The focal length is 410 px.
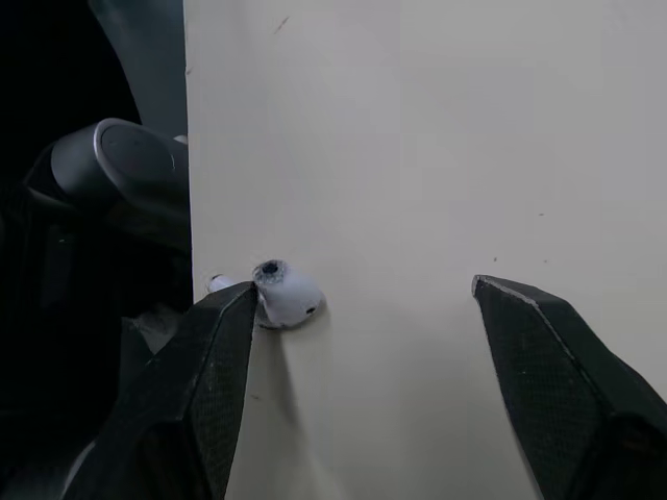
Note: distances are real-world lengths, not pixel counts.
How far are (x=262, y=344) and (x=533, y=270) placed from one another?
0.074m

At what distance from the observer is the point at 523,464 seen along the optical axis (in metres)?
0.085

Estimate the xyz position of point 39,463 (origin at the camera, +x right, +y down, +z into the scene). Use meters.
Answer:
(-0.145, 0.104, 0.199)

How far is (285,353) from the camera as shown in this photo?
0.107m

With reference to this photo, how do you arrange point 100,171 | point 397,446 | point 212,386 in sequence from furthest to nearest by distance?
point 100,171 → point 397,446 → point 212,386

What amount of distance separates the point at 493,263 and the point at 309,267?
0.164 ft

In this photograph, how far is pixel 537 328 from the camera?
73 mm

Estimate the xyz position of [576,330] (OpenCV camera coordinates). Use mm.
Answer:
(42, 14, 69)

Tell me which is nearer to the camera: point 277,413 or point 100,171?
point 277,413

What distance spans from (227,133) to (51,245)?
145 millimetres

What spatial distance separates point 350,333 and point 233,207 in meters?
0.058

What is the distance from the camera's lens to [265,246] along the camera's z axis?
122 millimetres

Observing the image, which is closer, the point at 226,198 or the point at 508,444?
the point at 508,444

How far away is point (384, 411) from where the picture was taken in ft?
0.317

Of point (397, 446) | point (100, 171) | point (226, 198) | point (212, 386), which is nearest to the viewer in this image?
point (212, 386)

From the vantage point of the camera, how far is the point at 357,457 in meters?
0.093

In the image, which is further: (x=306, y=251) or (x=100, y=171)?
(x=100, y=171)

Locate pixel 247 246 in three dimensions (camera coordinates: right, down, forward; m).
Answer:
(-0.026, -0.002, 0.123)

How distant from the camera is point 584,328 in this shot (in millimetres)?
70

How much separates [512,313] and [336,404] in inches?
1.85

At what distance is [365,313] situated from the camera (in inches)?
4.25

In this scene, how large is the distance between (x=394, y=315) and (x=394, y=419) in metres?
0.025

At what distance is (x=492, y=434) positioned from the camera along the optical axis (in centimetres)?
8.8
